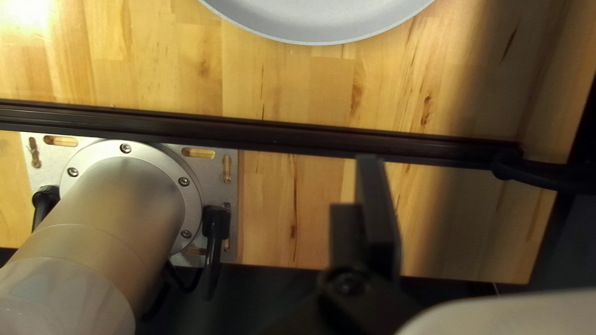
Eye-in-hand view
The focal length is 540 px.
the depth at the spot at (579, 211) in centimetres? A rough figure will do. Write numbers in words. fifty-two centimetres
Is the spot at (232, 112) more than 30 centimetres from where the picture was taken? yep
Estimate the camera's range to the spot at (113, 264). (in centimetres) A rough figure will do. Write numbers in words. thirty-six centimetres
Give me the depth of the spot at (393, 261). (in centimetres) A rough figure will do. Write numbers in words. eleven centimetres
